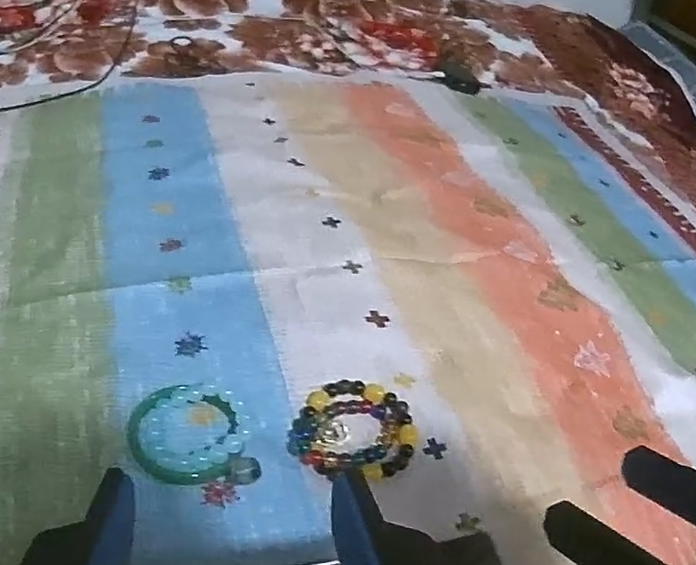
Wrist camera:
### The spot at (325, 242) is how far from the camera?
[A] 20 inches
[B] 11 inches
A

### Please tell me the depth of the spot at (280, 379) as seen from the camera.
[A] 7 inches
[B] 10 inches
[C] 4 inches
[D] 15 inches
D

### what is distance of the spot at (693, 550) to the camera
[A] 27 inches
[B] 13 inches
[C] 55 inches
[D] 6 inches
B

